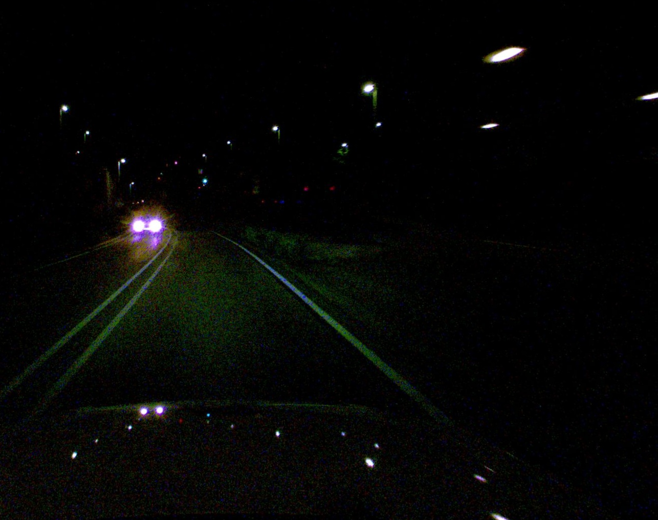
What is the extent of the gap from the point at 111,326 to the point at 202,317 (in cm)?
132

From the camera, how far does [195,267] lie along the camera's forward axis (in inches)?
536

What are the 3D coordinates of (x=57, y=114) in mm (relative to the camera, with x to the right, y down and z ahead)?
(-26048, -13886, 43238)

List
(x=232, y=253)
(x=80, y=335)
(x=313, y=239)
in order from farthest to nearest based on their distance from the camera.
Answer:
(x=232, y=253), (x=313, y=239), (x=80, y=335)

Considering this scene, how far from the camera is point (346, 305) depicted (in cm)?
801

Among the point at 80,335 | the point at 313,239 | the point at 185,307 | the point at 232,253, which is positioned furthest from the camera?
the point at 232,253

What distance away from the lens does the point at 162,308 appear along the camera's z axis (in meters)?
7.74

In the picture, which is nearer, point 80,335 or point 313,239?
point 80,335

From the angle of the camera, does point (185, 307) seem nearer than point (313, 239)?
Yes

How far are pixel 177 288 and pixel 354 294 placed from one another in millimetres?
3575

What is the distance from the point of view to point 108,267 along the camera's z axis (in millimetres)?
13342

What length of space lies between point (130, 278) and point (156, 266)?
2598 mm

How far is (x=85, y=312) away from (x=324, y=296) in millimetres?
4154

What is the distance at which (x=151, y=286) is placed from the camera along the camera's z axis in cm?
1006

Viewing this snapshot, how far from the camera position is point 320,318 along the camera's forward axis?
732 centimetres

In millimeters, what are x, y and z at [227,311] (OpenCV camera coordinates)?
(-1530, 806, 7604)

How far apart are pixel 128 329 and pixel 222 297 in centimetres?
260

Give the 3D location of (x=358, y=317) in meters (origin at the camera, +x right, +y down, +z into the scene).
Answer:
(0.39, 0.79, 7.41)

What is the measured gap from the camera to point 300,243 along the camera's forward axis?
611 inches

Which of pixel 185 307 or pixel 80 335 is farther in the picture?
pixel 185 307

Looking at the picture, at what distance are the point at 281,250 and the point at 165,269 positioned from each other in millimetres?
5096

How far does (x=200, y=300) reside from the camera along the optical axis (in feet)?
28.1

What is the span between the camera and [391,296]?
8280 mm
